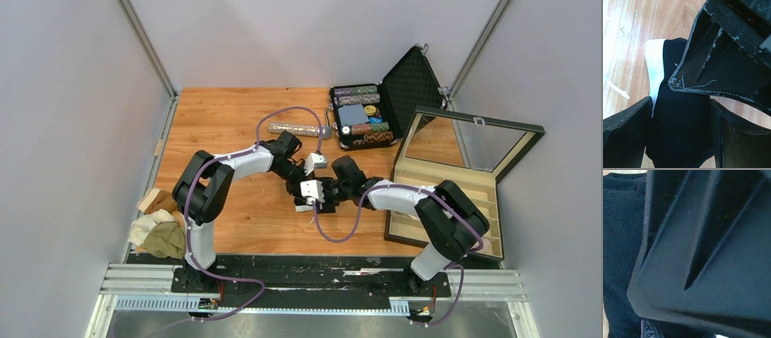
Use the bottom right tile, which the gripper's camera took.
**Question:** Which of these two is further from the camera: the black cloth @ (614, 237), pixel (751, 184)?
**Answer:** black cloth @ (614, 237)

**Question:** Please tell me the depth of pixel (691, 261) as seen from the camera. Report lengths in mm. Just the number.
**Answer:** 83

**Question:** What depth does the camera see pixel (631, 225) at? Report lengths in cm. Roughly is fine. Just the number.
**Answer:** 11

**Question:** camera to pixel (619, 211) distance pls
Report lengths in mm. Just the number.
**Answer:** 114

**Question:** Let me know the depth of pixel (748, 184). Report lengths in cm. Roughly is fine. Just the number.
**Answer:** 7

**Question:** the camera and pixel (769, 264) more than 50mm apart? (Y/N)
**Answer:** Y

